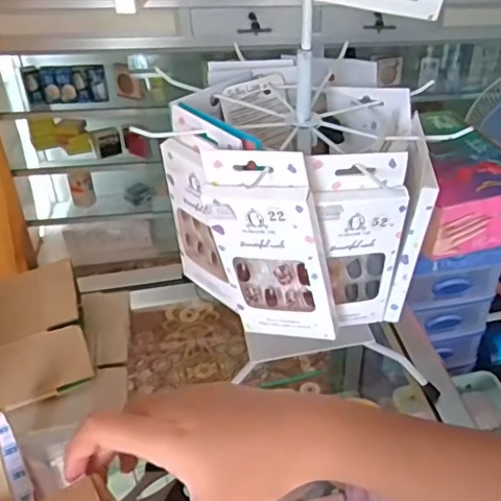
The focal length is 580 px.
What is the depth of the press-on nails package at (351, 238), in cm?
39.9
